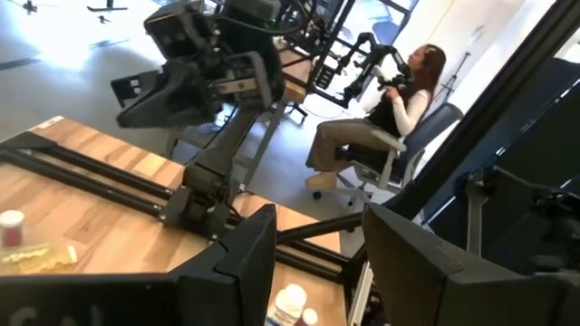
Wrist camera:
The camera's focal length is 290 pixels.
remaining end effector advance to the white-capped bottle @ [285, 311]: 0.275 meters
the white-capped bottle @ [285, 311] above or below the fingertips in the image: below
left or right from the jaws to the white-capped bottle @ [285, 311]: left
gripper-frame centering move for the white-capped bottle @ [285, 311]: 0.024 meters to the left and 0.336 meters down
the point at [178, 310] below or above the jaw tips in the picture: below
